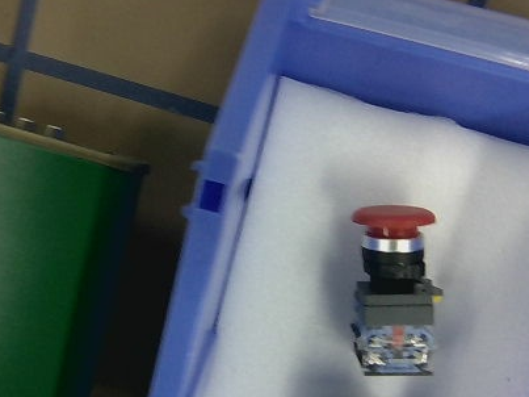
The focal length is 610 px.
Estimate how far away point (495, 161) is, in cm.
30.4
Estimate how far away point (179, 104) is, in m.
0.343
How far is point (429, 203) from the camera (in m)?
0.309
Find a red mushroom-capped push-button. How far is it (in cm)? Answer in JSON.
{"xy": [386, 221], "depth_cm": 27.7}
